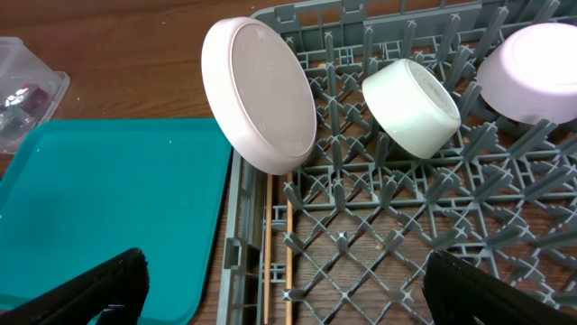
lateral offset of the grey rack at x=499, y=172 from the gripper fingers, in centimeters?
Roughly 21.9 centimeters to the right.
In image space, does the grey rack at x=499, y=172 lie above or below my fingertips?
In the picture, the grey rack at x=499, y=172 is above the fingertips.
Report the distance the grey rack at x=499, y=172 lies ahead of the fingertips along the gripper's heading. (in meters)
Close to 0.196 meters.
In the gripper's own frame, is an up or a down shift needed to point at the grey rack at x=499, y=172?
It's down in the gripper's frame.
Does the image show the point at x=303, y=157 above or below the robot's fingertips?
The point at x=303, y=157 appears above the robot's fingertips in the image.
